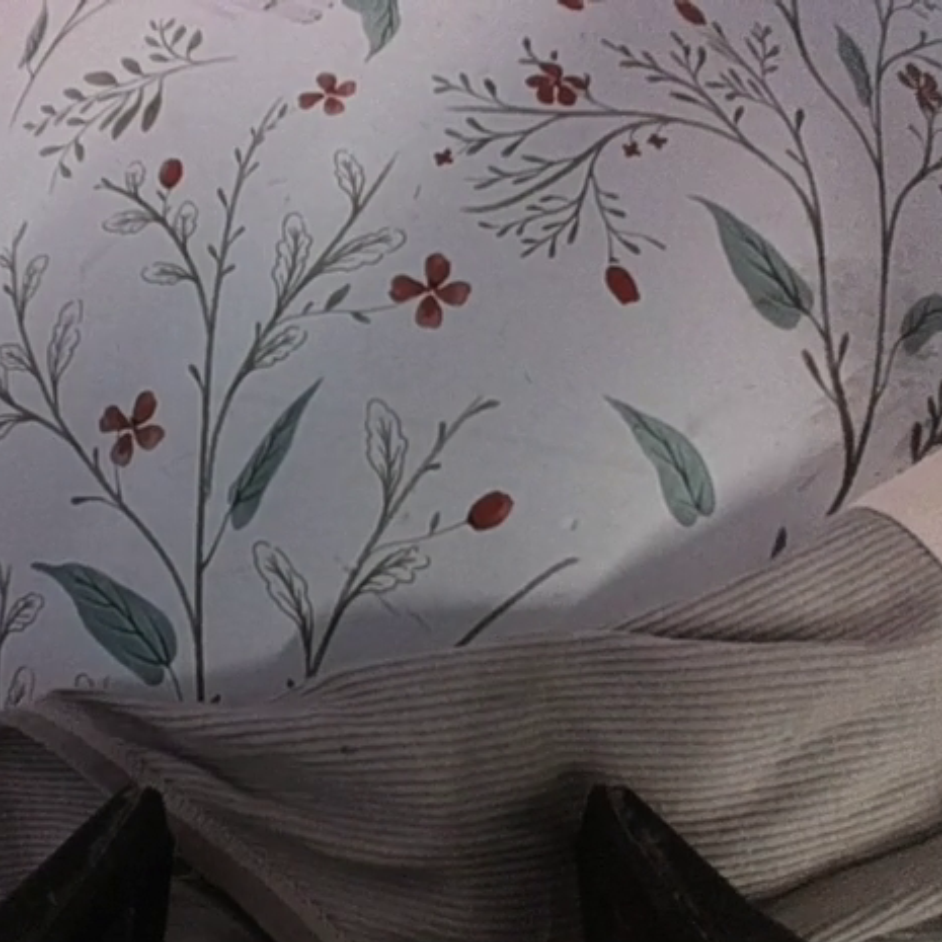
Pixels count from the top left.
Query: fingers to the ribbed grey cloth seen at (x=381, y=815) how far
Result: 2 mm.
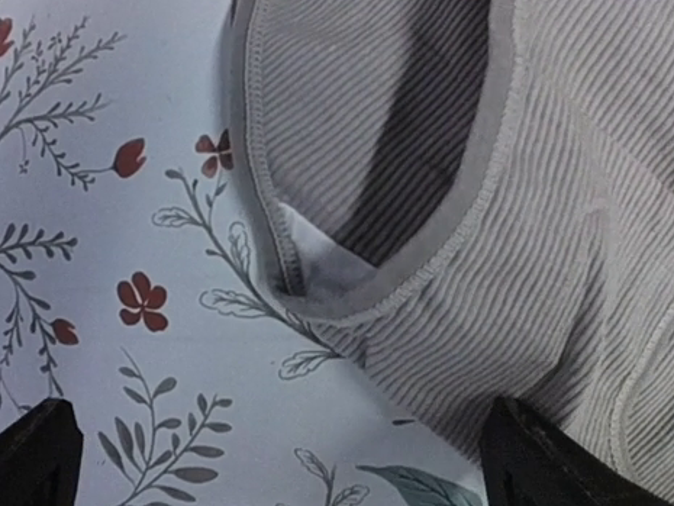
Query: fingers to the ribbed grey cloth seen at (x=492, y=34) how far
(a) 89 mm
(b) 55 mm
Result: a
